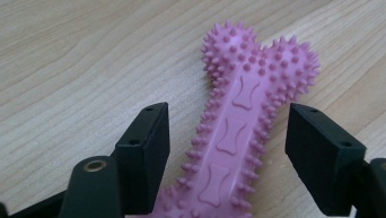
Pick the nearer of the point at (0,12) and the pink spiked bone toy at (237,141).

The pink spiked bone toy at (237,141)

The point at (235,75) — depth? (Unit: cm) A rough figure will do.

10 centimeters

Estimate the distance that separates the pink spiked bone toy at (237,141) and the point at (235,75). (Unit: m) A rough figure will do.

0.03 meters

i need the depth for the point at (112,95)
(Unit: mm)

145 millimeters

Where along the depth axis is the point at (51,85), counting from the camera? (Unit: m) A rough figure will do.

0.15 meters

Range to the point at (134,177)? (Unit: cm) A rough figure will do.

7 centimeters

